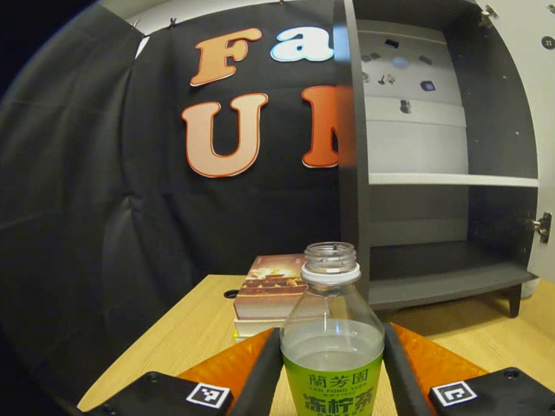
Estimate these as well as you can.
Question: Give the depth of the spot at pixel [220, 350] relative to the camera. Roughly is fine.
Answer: Maybe 39 centimeters.

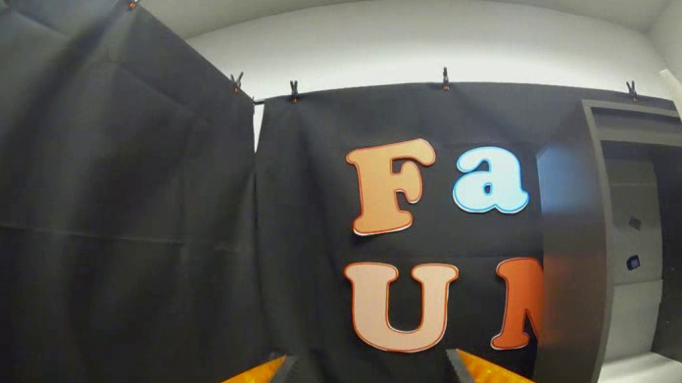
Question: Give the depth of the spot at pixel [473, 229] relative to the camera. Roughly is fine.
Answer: Maybe 85 centimeters.

